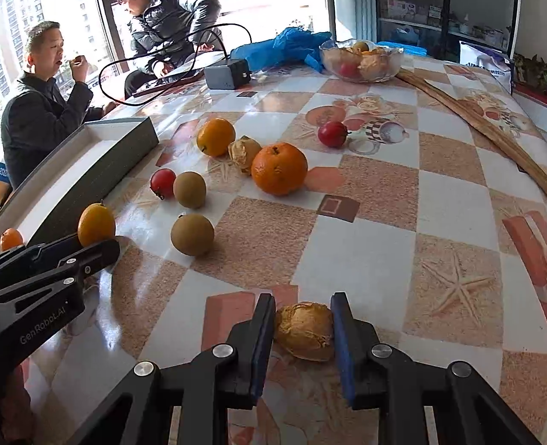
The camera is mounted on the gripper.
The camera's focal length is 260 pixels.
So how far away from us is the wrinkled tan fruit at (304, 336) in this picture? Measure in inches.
3.9 inches
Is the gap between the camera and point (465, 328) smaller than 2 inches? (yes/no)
no
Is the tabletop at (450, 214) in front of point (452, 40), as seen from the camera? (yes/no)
yes
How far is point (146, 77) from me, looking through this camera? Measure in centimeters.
123.2 centimeters
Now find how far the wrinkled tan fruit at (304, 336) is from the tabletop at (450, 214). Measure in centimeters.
12.9 centimeters
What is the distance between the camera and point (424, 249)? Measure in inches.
5.4 inches
